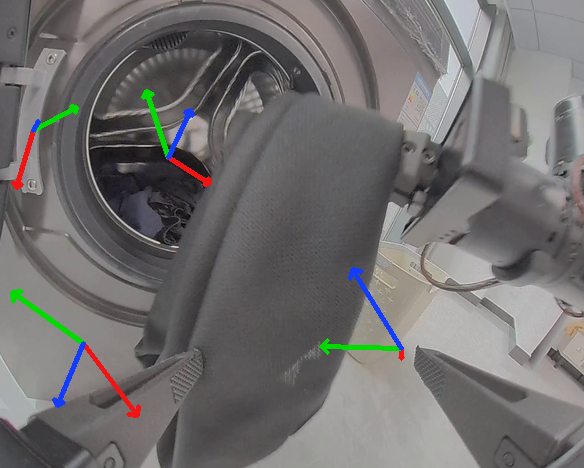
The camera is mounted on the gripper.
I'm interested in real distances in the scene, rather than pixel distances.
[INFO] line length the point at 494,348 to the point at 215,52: 201.4 cm.
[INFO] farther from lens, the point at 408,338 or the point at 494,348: The point at 494,348.
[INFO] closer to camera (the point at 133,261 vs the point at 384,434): The point at 133,261.
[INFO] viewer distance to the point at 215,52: 38.5 cm.
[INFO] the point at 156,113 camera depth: 37.9 cm.
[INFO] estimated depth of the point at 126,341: 25.9 cm.
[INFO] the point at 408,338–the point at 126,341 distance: 105.2 cm.
